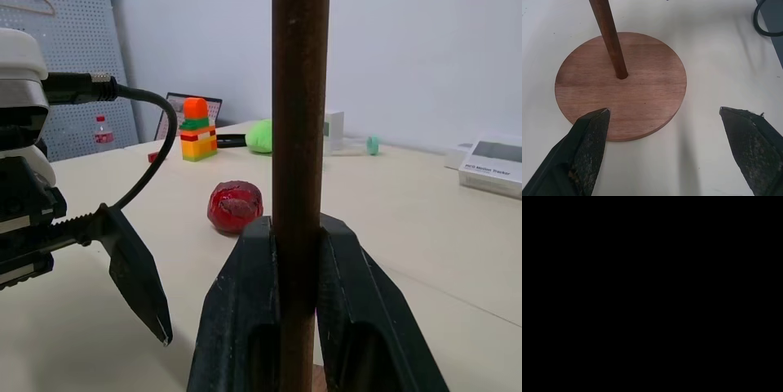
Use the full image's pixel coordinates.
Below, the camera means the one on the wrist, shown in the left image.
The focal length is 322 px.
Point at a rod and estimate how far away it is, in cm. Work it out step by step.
Pixel: (300, 122)
Opposite edges: (272, 196), (321, 196)
Apparent size = 321 - 272 = 49 px
Physical size ≈ 1.2 cm
Depth = focal length * physical size / apparent size = 322 * 1.2 / 49 = 7.9 cm
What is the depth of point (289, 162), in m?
0.076
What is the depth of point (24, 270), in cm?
15.3
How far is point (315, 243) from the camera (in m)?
0.081
